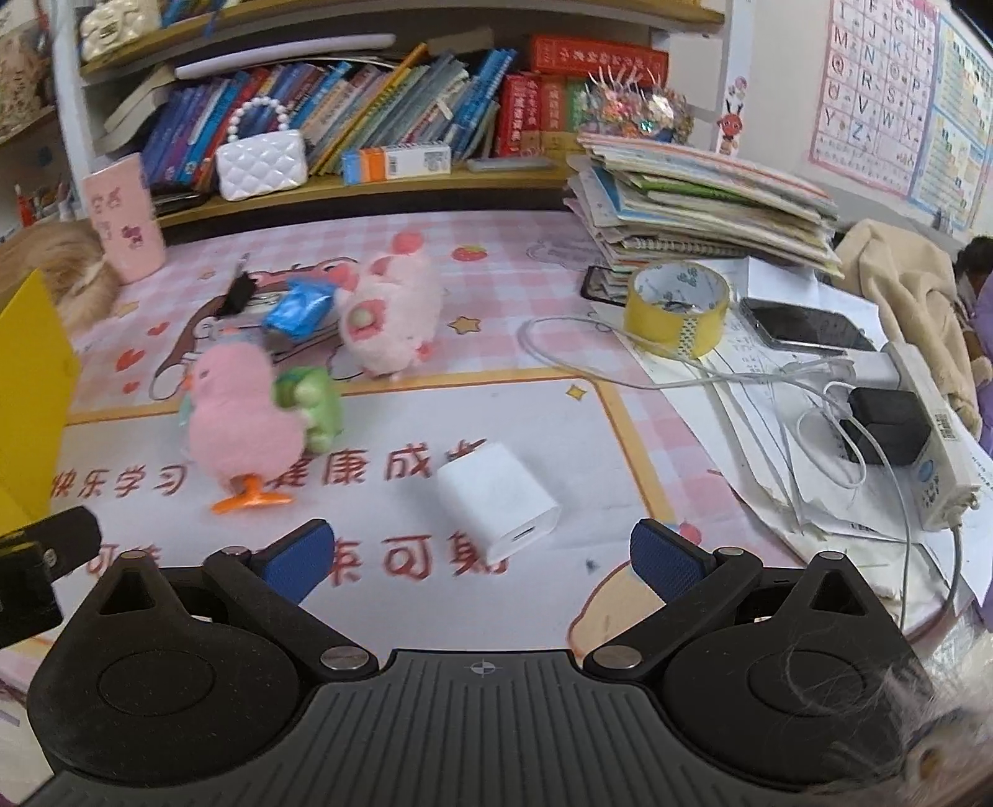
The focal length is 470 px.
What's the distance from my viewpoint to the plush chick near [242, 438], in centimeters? approximately 20.9 cm
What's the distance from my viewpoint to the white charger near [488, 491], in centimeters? approximately 22.2 cm
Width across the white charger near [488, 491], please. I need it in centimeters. approximately 4.5 cm
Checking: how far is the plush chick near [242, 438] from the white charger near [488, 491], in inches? approximately 4.9 in
